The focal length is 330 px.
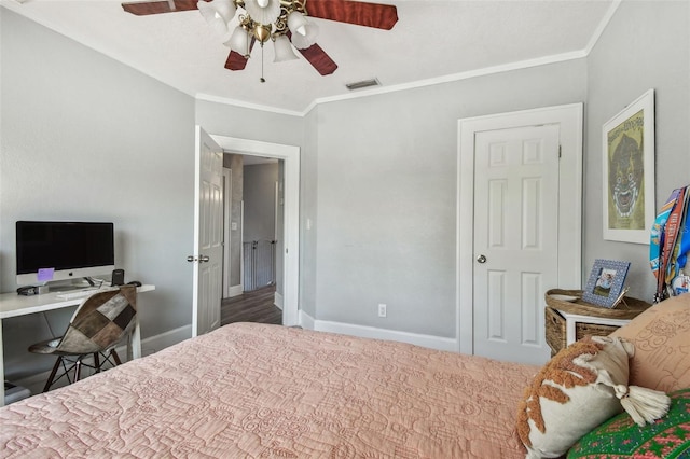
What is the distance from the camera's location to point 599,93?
7.09 feet

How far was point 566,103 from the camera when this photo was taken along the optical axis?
8.08 ft

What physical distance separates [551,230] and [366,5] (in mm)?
2059

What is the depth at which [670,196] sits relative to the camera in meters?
1.33

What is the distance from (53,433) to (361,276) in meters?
2.55

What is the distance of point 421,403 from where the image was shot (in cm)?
101

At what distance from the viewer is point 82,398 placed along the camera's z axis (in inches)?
39.9

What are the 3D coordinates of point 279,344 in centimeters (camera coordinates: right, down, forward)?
(-30, 53, 150)

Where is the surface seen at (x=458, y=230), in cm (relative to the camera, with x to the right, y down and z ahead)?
(97, 0, 279)

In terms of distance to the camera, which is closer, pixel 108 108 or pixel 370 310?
pixel 108 108

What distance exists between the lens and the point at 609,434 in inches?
22.0

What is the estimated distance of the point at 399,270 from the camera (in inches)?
121

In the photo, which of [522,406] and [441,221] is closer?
[522,406]

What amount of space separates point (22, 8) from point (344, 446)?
9.93 ft

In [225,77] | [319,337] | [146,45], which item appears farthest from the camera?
[225,77]

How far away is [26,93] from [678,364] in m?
3.30

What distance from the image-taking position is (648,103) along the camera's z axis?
1.49 m

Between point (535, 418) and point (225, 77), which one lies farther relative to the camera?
point (225, 77)

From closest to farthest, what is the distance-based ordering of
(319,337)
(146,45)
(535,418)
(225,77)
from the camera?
1. (535,418)
2. (319,337)
3. (146,45)
4. (225,77)

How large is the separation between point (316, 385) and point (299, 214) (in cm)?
270

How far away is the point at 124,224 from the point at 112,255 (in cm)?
34

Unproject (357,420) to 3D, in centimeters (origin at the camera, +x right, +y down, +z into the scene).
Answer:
(3, 54, 92)

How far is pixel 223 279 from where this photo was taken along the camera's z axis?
16.8 feet
